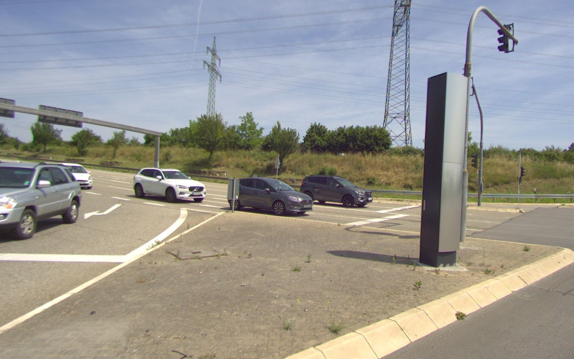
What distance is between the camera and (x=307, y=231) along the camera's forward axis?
913 cm

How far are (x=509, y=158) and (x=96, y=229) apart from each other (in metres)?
46.6

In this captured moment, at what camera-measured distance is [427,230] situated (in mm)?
5901

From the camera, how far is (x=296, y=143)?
46.0 metres

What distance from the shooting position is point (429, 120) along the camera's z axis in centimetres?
585

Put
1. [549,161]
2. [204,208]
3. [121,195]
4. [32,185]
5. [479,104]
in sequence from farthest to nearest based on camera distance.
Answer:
1. [549,161]
2. [121,195]
3. [479,104]
4. [204,208]
5. [32,185]

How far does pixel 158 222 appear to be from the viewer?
1158 cm

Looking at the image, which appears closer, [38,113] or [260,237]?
[260,237]

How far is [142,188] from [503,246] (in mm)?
17512

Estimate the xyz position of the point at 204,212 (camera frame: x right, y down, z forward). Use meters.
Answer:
(-3.33, 1.27, 14.81)

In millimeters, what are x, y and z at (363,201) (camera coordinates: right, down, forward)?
(4153, 1129, 19508)

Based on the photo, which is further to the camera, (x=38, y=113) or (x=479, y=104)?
(x=38, y=113)

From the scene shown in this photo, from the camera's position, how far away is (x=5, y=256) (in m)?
6.76

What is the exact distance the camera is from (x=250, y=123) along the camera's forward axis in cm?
5710

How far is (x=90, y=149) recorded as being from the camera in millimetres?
74319

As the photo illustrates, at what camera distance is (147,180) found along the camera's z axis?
19596 mm

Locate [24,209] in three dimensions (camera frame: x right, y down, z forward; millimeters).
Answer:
(-5904, 659, 8446)

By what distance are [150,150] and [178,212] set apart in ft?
178

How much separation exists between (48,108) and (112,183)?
24.1 metres

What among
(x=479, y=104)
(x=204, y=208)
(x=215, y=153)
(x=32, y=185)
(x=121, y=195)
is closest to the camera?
(x=32, y=185)

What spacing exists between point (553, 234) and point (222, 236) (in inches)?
397

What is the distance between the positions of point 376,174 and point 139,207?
2956 centimetres

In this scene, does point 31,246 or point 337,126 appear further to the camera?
point 337,126
